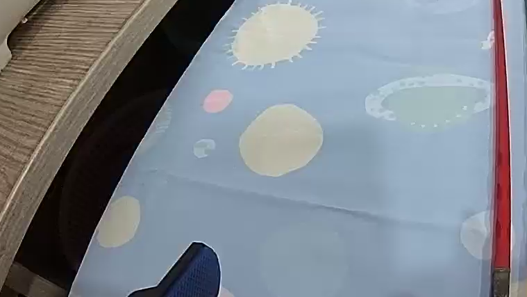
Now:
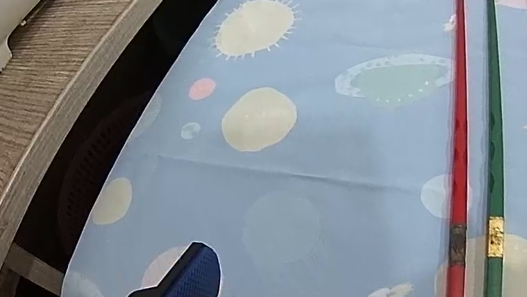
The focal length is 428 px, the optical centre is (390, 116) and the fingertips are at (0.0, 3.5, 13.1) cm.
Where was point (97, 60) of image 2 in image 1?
[104, 66]
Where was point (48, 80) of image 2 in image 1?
[50, 88]
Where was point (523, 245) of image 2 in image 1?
out of view
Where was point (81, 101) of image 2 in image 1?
[86, 112]
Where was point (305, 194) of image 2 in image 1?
[332, 228]
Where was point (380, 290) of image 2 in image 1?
out of view
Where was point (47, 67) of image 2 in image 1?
[49, 73]
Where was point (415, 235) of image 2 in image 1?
[451, 277]
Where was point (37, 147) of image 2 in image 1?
[37, 163]
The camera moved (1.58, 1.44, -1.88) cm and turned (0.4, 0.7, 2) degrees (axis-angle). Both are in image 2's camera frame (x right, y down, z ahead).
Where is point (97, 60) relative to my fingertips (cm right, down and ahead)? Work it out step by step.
Match in image 1: (104, 66)
Lens distortion: too large to triangulate
Estimated depth ≈ 21.4 cm
Right of the camera ≈ -17.8 cm
Down from the camera ≈ -3.4 cm
Offset = (right, down, depth) − fingertips = (-17.8, -3.4, 21.4) − (0.0, 3.5, 13.1) = (-17.8, -6.9, 8.3) cm
Would the fingertips close on that exact spot? no
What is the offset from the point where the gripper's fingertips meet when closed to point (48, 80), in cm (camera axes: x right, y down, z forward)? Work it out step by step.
Match in image 1: (50, 88)
Lens distortion: too large to triangulate
Estimated depth ≈ 20.4 cm
Right of the camera ≈ -21.4 cm
Down from the camera ≈ -2.2 cm
Offset = (right, down, depth) − fingertips = (-21.4, -2.2, 20.4) − (0.0, 3.5, 13.1) = (-21.4, -5.7, 7.3) cm
Would the fingertips close on that exact spot? no
